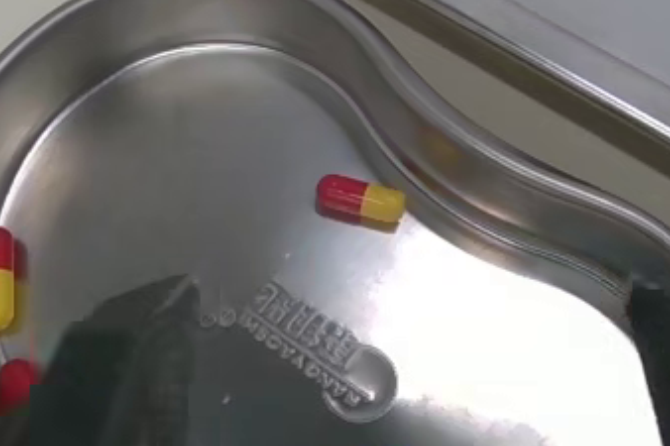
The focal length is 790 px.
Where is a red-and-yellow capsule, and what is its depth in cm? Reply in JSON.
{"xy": [353, 197], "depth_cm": 16.3}
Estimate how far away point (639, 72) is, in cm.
15.4
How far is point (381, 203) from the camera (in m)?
0.163
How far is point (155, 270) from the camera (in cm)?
16.0
